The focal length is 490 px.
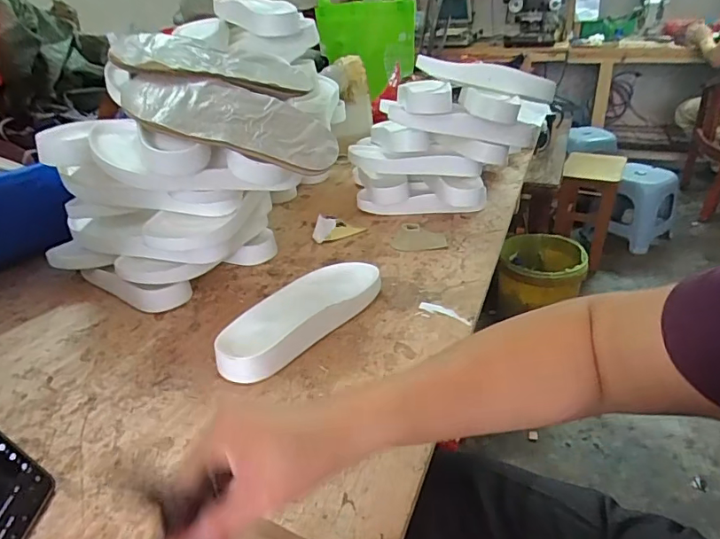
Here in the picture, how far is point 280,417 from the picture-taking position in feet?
1.02

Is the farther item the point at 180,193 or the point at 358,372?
the point at 180,193

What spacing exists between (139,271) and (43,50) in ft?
1.69

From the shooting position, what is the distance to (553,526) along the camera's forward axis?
21.29 inches

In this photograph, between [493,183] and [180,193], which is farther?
[493,183]

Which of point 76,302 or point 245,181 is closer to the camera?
point 245,181

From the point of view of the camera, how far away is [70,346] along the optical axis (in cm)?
59.7

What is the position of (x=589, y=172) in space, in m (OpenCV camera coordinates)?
(0.905, -0.383, 1.950)

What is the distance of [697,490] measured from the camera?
3.816 ft

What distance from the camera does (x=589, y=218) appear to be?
6.936ft

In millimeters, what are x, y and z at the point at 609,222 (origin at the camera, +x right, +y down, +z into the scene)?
(1069, -199, 2117)

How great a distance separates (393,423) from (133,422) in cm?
29.0

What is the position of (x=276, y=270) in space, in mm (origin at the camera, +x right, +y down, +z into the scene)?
(-125, 2, 737)

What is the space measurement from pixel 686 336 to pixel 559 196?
1877 millimetres

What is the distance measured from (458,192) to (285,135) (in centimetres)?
35.3

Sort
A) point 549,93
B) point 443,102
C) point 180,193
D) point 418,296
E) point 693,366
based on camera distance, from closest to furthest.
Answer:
point 693,366 → point 180,193 → point 418,296 → point 443,102 → point 549,93

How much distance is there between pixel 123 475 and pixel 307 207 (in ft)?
1.98

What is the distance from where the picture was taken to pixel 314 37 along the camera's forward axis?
31.70 inches

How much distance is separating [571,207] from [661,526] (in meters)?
1.75

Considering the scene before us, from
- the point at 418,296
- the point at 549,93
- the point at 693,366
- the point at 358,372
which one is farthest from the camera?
the point at 549,93

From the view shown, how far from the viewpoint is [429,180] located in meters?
0.89

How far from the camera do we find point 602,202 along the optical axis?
82.74 inches

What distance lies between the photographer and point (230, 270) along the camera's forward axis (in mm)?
743
